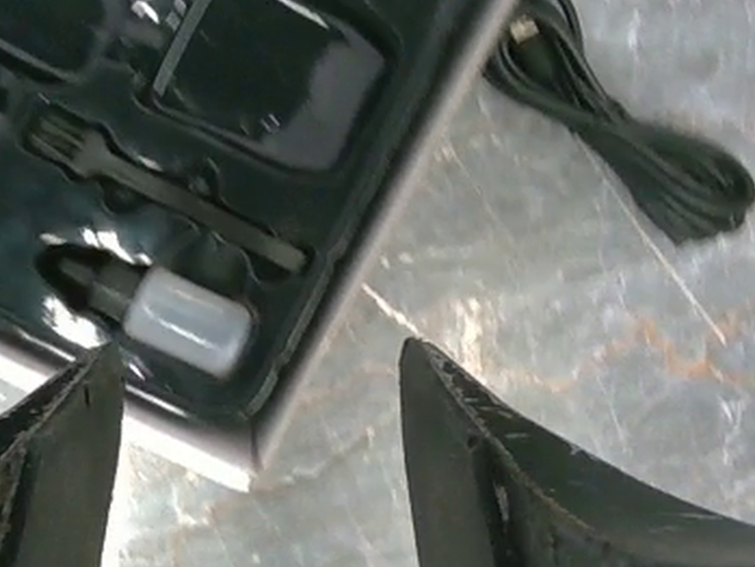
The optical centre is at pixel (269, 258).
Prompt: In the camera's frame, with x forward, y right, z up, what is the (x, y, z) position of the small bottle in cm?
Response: (23.0, -1.8, -1.9)

